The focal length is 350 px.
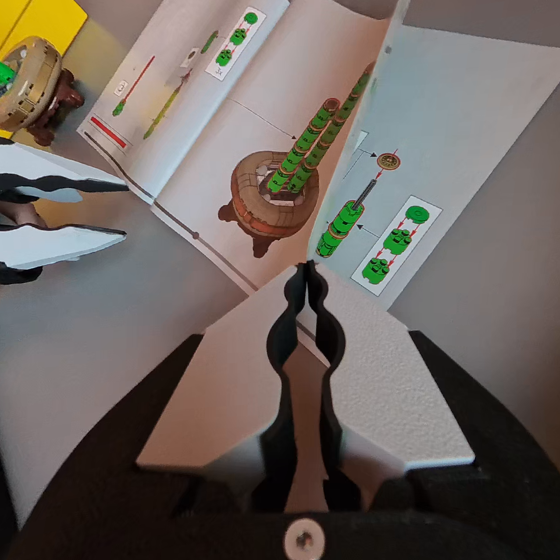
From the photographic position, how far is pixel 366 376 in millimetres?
80

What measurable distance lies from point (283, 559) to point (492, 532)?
0.106ft

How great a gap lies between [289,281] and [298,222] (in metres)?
0.088

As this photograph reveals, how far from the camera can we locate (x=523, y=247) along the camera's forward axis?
134 mm

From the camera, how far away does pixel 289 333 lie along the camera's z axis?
108mm

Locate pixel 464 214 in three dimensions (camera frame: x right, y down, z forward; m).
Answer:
(0.083, -0.029, 0.151)

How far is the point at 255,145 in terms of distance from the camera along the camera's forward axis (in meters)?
0.239

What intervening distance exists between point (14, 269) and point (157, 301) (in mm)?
93

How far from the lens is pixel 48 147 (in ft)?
1.394

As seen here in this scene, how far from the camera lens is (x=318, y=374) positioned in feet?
0.541

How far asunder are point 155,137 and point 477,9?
22.6 centimetres

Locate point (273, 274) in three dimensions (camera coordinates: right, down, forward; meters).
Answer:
(-0.002, -0.003, 0.198)

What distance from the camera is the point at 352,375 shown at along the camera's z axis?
8.0 cm

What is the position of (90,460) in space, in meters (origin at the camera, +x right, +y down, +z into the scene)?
(-0.034, 0.033, 0.067)

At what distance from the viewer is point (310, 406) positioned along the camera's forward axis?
0.533ft

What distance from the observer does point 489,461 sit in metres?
0.060

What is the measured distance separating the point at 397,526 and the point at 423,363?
0.041 metres
